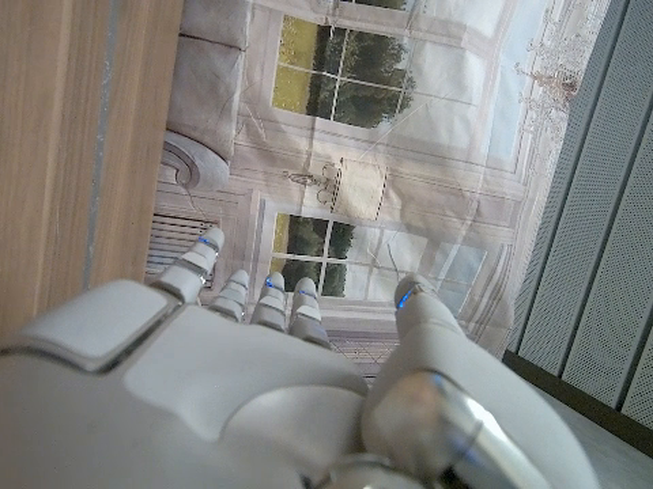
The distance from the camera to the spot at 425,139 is 66.6 cm.
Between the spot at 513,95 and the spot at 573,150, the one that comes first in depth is the spot at 513,95.
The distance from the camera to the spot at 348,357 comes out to 75.8 cm.
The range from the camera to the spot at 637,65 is 136.5 cm.
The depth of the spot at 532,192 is 77.3 cm.
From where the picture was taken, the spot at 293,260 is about 67.8 cm away.
